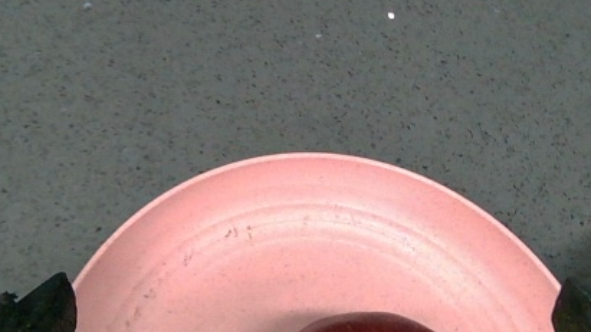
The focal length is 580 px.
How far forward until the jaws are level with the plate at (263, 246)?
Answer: Roughly 5.4 inches.
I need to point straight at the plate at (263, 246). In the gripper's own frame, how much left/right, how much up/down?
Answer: Left by 0.2 inches and down by 3.3 inches.
